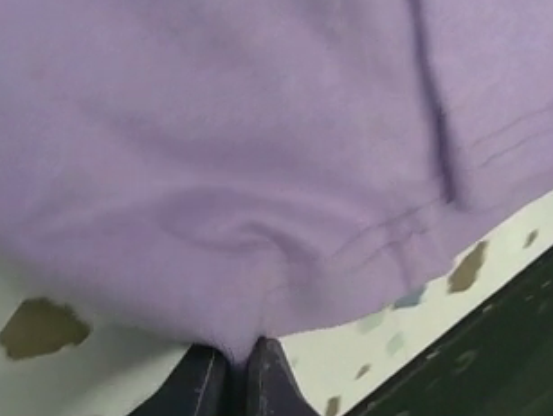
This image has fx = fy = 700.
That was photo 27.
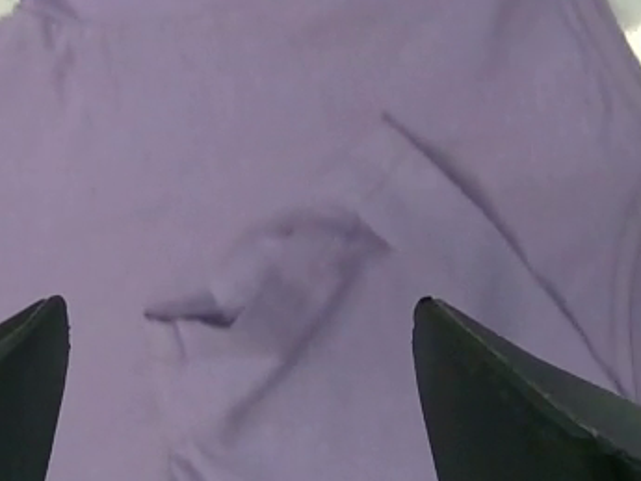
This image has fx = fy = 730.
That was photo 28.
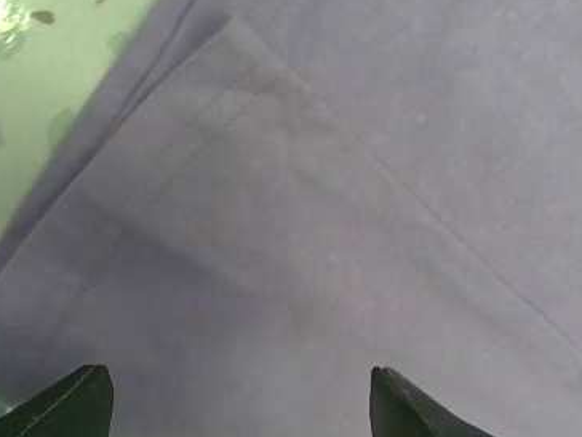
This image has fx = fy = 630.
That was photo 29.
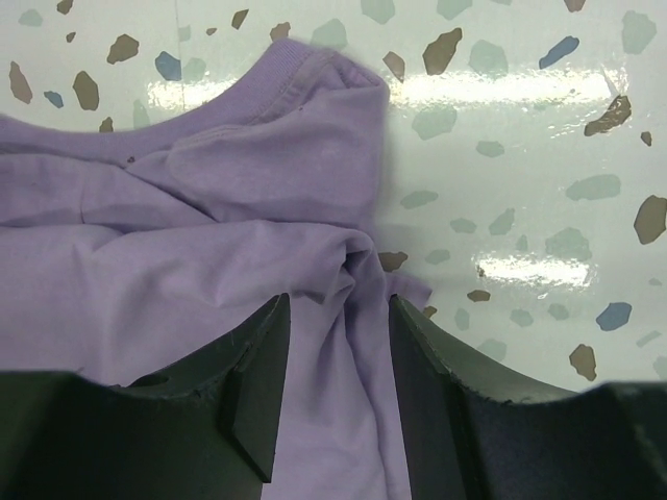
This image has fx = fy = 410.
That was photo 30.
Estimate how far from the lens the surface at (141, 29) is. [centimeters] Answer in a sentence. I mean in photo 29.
Along the camera's viewing axis, the surface at (141, 29) is 16.6 cm out.
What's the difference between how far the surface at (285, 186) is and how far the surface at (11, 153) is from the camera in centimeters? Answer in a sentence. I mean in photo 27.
The surface at (285, 186) is farther from the camera than the surface at (11, 153) by 3.5 cm.
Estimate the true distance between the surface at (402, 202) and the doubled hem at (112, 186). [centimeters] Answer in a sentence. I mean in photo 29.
The actual distance between the surface at (402, 202) and the doubled hem at (112, 186) is close to 9.1 cm.
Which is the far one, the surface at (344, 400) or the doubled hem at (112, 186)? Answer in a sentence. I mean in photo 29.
Of the surface at (344, 400) and the doubled hem at (112, 186), the camera is farther from the surface at (344, 400).
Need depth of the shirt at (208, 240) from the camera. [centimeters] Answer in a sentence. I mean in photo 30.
The distance between the lens and the shirt at (208, 240) is 17.3 cm.
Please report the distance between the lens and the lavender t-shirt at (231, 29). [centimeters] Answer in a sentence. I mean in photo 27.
Looking through the camera, the lavender t-shirt at (231, 29) is about 15.8 cm away.
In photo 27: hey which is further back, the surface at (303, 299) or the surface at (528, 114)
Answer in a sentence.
Between the surface at (303, 299) and the surface at (528, 114), the object deeper in the scene is the surface at (528, 114).
